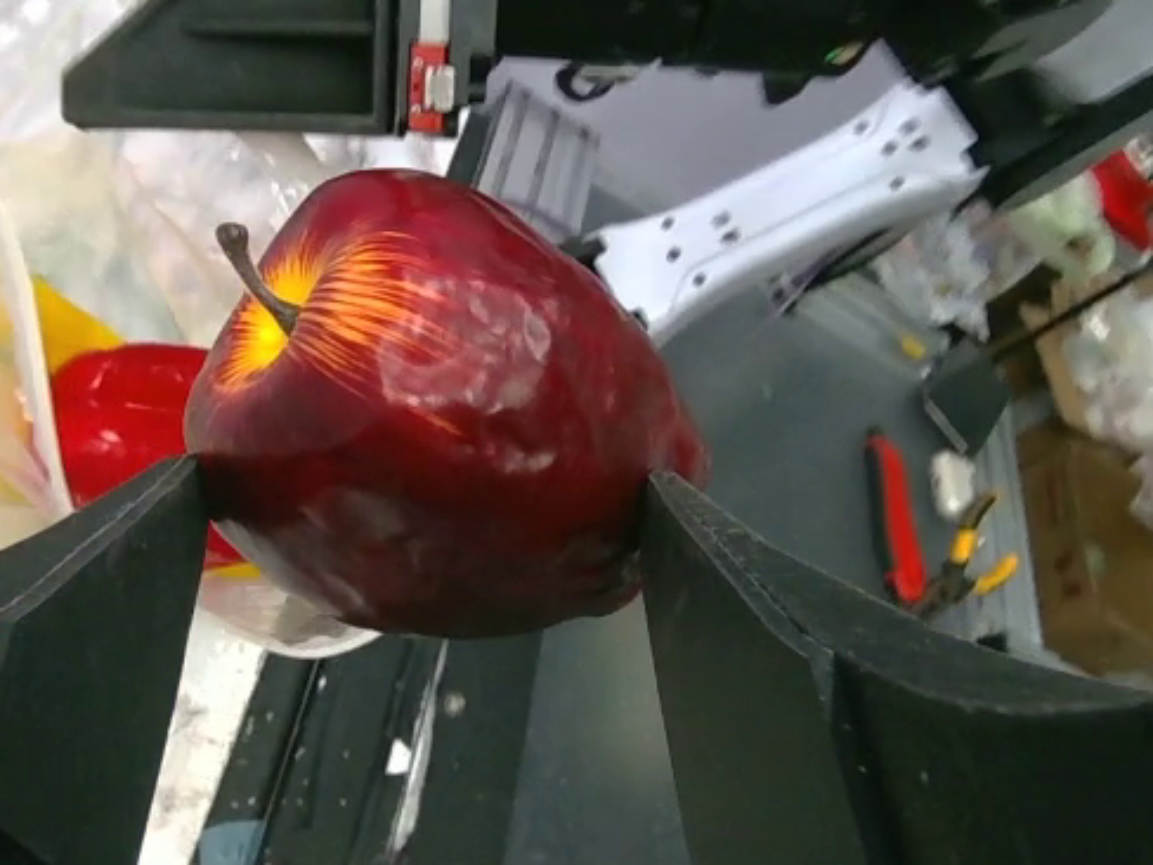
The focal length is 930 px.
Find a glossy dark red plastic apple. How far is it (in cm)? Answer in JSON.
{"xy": [431, 414], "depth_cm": 12.3}
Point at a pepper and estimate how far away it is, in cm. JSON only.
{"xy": [121, 398], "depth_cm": 27.9}
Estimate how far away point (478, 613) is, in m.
0.139
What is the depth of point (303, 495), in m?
0.131
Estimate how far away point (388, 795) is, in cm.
45.9
